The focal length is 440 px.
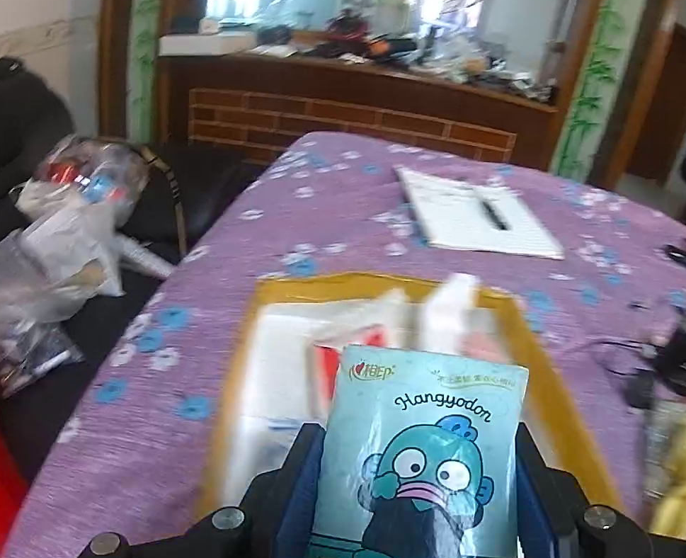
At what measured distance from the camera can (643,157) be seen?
13.112ft

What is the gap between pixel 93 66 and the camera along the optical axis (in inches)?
50.62

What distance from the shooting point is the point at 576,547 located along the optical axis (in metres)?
0.061

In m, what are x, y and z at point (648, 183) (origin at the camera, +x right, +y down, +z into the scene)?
(3.422, -1.201, 4.015)

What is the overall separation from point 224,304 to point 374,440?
0.241 metres

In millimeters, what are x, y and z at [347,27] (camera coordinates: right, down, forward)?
(-15, -752, 1149)

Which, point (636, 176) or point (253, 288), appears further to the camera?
point (636, 176)

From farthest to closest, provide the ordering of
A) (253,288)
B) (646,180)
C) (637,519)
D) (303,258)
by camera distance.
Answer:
(646,180) → (303,258) → (253,288) → (637,519)

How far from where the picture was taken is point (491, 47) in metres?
1.187

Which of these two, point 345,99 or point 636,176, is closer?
point 345,99

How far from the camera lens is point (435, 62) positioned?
1.166 meters

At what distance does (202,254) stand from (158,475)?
0.216 metres

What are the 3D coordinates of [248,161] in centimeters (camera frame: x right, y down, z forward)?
(-29.5, -35.9, 128.7)

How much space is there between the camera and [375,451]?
0.331 feet

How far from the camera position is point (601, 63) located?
3.715 feet

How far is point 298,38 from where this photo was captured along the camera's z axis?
124.6cm

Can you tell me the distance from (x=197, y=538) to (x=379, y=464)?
1.87 inches

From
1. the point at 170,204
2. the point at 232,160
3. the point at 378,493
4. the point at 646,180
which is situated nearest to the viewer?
the point at 378,493

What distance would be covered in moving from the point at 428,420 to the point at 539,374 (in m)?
0.189

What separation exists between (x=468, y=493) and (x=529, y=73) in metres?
1.380

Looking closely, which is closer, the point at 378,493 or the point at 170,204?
the point at 378,493

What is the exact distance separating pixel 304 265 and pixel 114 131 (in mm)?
1399

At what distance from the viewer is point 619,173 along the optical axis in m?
1.210
